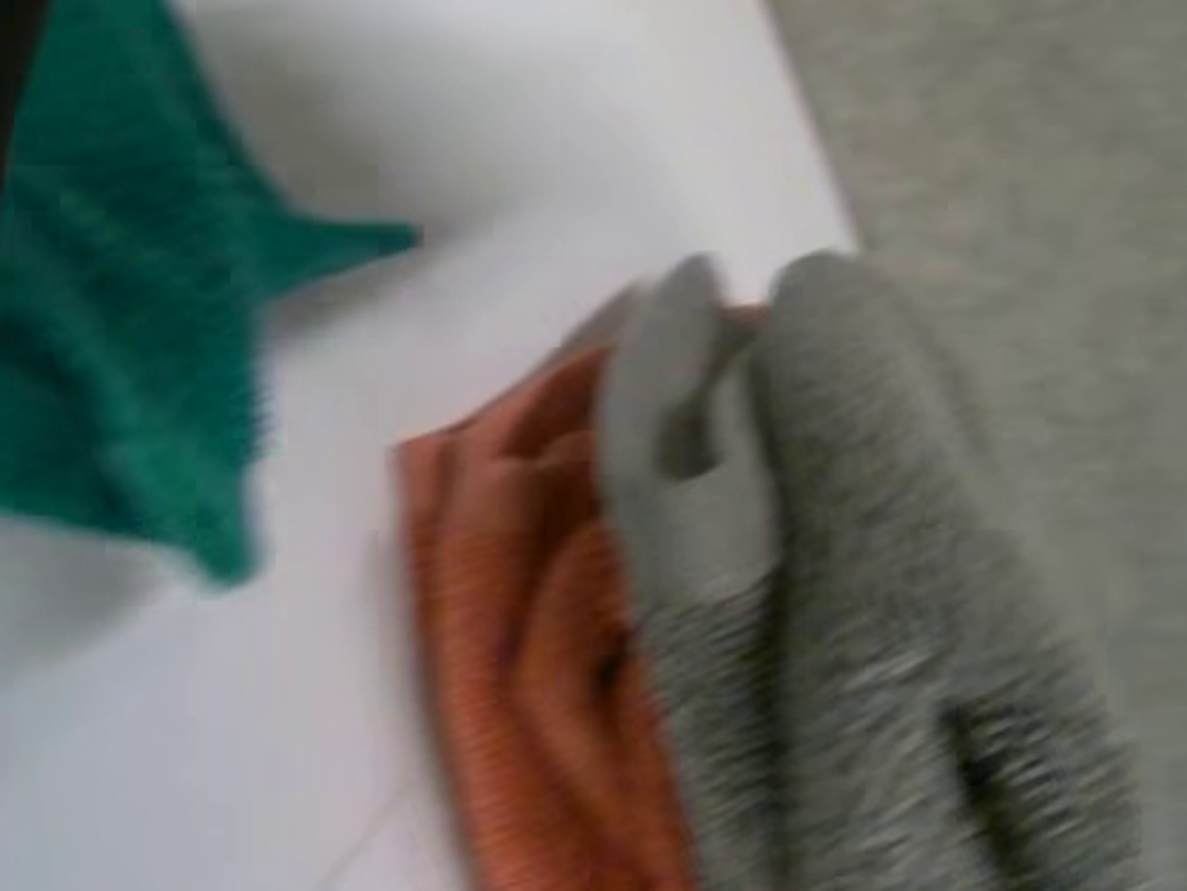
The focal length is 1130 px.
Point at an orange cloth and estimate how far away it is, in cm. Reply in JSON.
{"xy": [550, 735], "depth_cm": 21.2}
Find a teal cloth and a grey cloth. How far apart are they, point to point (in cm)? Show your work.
Teal cloth: pixel (83, 399), depth ≈ 18.2 cm
Grey cloth: pixel (906, 772), depth ≈ 14.1 cm
Offset in the image plane ≈ 12.8 cm
Depth offset = 18.2 - 14.1 = 4.1 cm
Total distance = √(offset in the image plane² + depth offset²) = √(12.8² + 4.1²) = 13.4 cm
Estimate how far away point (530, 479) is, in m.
0.22
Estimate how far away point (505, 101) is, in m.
0.33
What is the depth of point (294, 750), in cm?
20.6
